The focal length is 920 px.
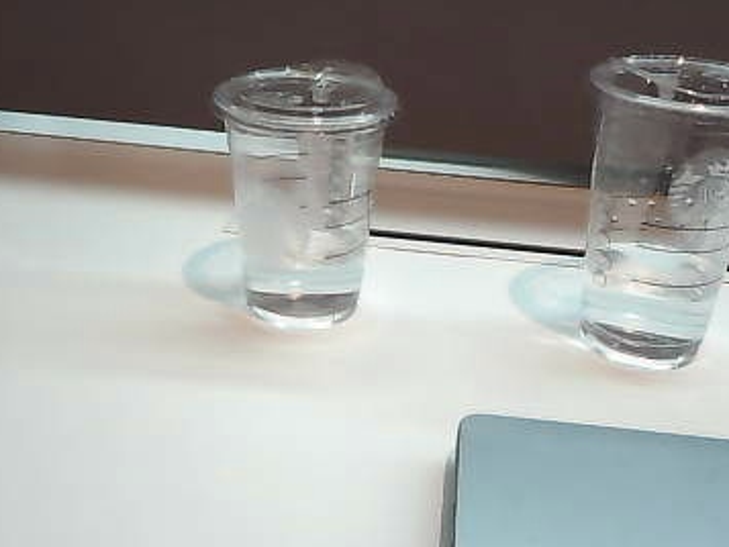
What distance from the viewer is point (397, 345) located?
1.622 ft

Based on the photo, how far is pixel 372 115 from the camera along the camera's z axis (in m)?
0.462

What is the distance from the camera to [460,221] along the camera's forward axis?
65.9 cm

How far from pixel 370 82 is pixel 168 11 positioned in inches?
10.76

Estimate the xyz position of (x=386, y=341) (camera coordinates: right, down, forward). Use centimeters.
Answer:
(1.2, 3.7, 49.9)

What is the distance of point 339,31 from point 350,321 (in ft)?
0.912

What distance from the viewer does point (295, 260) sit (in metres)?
0.489

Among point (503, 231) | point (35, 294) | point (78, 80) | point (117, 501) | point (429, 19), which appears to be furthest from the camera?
point (78, 80)

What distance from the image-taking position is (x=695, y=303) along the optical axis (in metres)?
0.468

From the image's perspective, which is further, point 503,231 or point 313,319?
point 503,231

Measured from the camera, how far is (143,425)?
0.422m

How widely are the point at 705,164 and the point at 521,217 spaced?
0.247 meters

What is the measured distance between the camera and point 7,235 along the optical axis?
23.76 inches

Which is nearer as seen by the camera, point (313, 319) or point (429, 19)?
point (313, 319)

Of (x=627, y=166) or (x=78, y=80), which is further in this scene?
(x=78, y=80)

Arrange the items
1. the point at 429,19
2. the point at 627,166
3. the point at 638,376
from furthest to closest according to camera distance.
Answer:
the point at 429,19, the point at 638,376, the point at 627,166

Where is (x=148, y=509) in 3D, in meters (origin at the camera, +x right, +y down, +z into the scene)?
(-0.085, 0.093, 0.371)

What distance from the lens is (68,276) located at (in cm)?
55.4

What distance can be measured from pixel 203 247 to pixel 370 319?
5.47 inches

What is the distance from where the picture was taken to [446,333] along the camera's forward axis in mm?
511

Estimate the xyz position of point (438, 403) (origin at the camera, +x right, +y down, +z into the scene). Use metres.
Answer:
(0.036, 0.063, 0.447)

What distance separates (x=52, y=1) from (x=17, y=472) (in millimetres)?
452

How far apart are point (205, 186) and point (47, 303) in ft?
0.657
